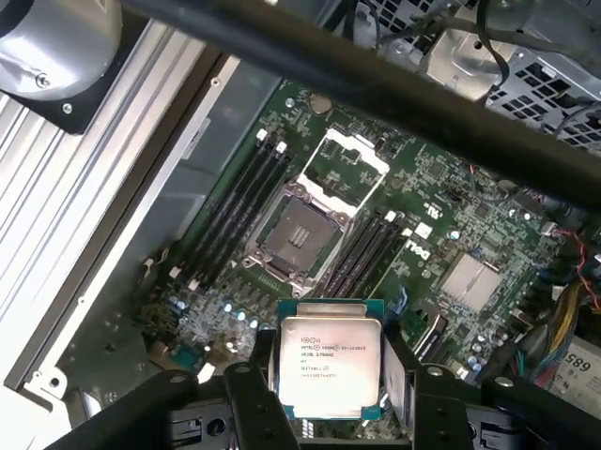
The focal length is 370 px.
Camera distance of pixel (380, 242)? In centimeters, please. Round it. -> About 35 cm.
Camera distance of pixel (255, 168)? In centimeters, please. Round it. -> Close to 34 cm.
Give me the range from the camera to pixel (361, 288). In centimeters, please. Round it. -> About 35 cm.
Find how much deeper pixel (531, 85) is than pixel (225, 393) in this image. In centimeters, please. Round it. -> Roughly 19 cm farther from the camera.
